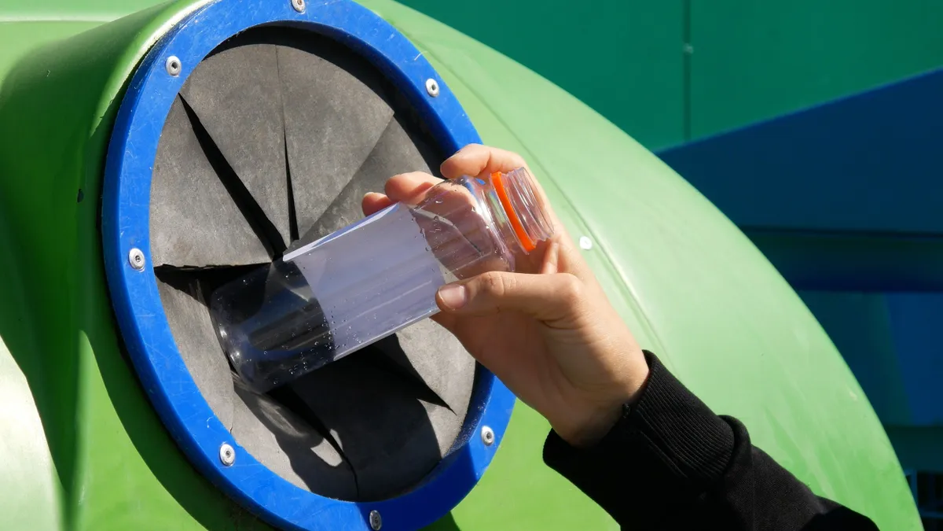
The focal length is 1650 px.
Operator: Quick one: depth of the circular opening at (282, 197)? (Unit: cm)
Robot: 81.0
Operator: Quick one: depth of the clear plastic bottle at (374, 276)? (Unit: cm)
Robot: 83.2
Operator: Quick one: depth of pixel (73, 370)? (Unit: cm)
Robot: 71.3
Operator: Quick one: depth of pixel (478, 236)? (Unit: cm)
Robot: 84.5
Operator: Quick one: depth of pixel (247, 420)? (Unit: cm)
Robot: 76.8
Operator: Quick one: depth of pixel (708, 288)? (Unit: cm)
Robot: 104.7
